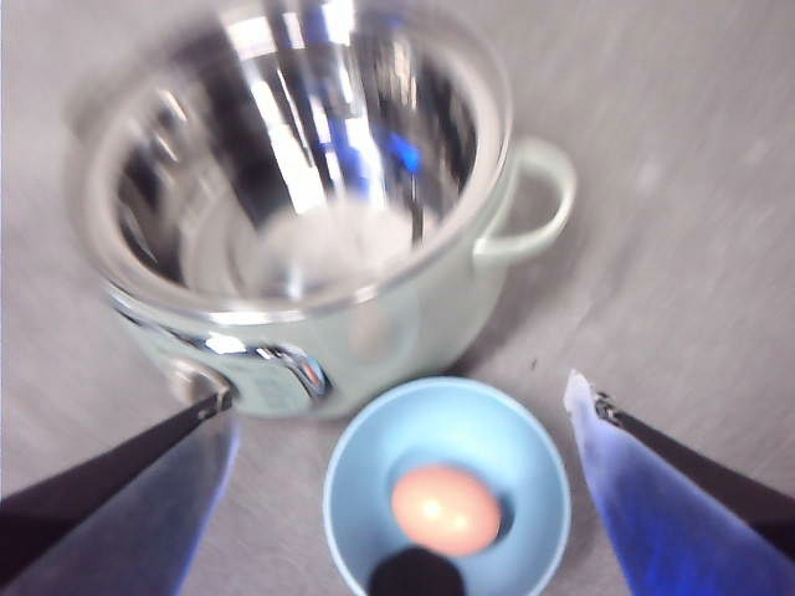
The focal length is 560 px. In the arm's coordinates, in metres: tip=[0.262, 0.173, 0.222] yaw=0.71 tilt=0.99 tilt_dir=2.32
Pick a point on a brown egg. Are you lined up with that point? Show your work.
Brown egg: pixel (445, 509)
Going straight down, the gripper lands at: (427, 564)
Gap right in the picture: about 0.010 m
Gap up in the picture: about 0.021 m
Picture right, in the arm's axes = (cos(yaw), sin(yaw)) = (cos(0.71), sin(0.71)) = (0.758, 0.652)
Picture up, in the arm's axes = (-sin(yaw), cos(yaw)) = (-0.652, 0.758)
Move = gap right * picture right + gap up * picture up = 0.010 * (0.758, 0.652) + 0.021 * (-0.652, 0.758) = (-0.006, 0.022) m
Target = tip + move = (0.262, 0.173) + (-0.006, 0.022) = (0.256, 0.195) m
Distance to move = sqrt((-0.006)^2 + 0.022^2) = 0.023 m
Lined up (within 0.02 m)? 0.023 >= 0.02, so no
